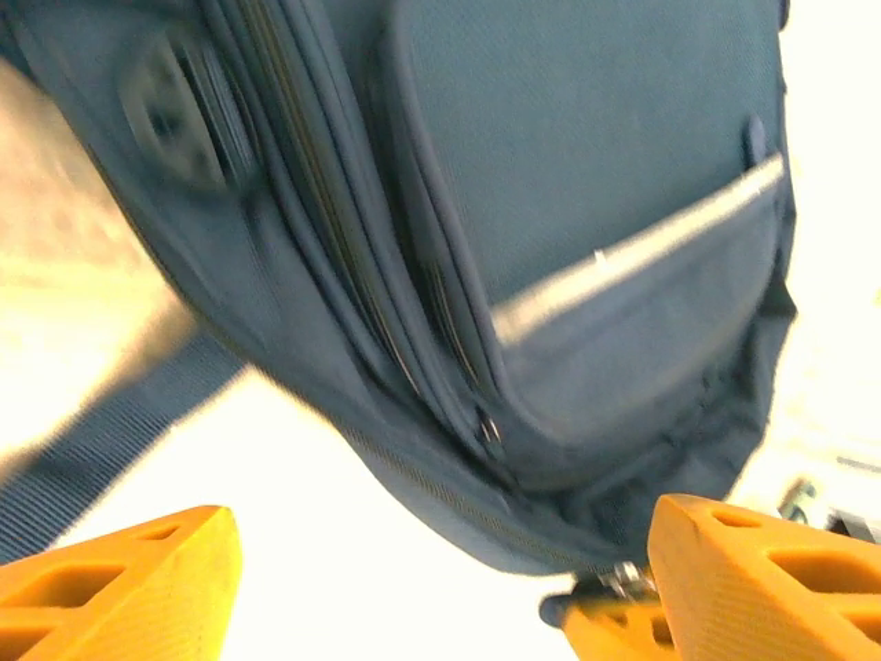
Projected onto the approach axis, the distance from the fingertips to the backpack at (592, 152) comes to 142 millimetres.
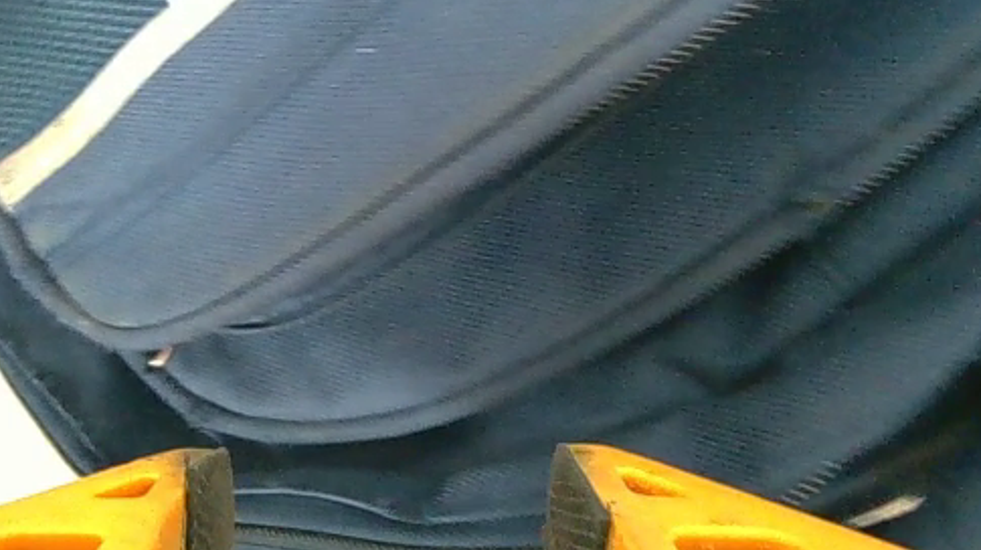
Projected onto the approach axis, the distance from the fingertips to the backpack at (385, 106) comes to 40 millimetres.
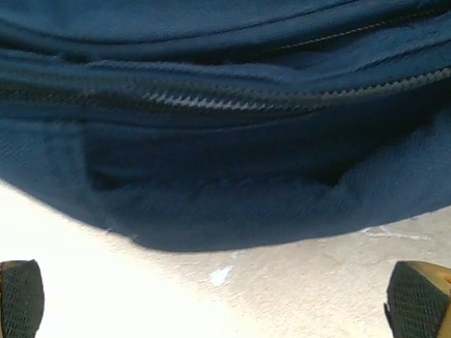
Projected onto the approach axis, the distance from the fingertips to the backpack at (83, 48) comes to 83 millimetres.
